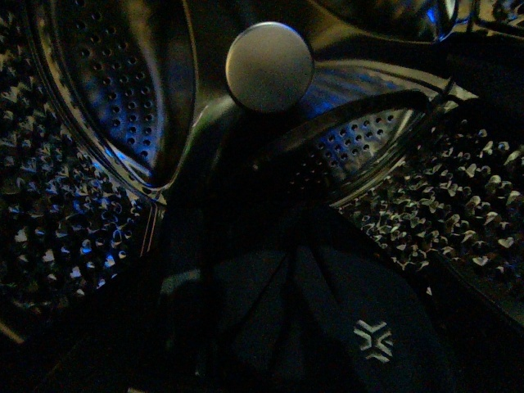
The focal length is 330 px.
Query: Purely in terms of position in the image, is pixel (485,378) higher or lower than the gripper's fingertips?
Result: lower
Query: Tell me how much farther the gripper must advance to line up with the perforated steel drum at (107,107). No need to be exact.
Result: 0.31m
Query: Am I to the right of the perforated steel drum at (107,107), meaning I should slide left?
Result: yes
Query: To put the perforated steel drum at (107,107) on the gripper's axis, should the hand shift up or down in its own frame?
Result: down
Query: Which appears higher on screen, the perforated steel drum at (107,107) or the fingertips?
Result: the perforated steel drum at (107,107)
